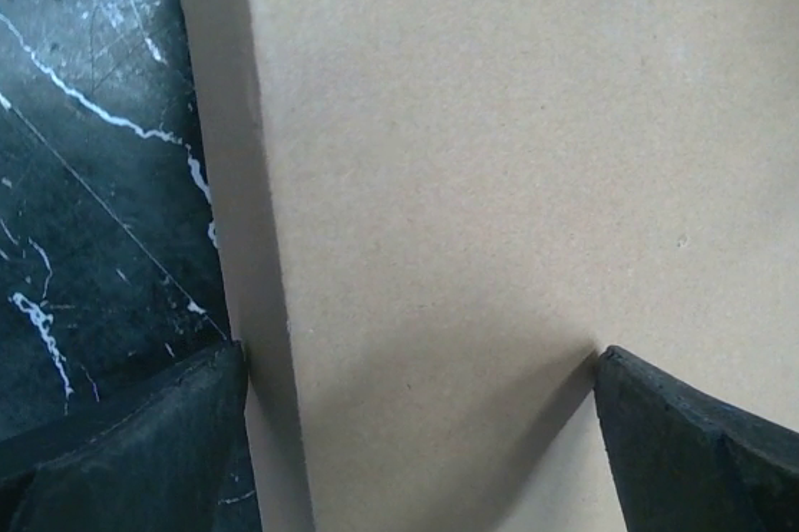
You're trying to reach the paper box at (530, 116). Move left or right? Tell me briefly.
Right.
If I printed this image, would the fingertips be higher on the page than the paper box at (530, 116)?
No.
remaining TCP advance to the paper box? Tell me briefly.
2.3 centimeters.
